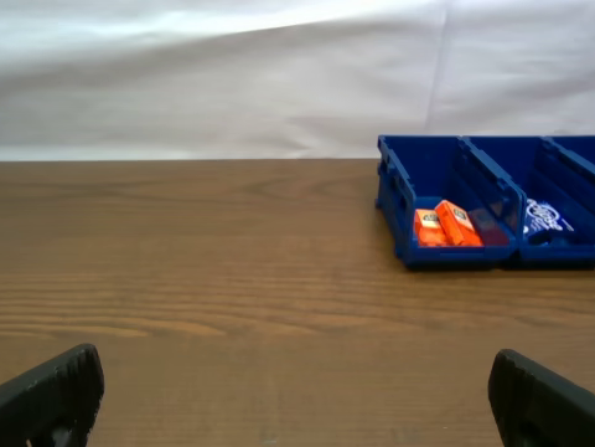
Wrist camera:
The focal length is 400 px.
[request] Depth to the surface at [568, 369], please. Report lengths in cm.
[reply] 29.6
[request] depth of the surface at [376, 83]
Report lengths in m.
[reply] 0.552
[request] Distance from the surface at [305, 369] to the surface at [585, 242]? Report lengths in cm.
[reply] 31.2
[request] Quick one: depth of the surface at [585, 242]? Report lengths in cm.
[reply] 40.1
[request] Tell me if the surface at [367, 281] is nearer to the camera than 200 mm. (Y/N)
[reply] N
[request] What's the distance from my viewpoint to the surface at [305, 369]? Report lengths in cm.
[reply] 29.2
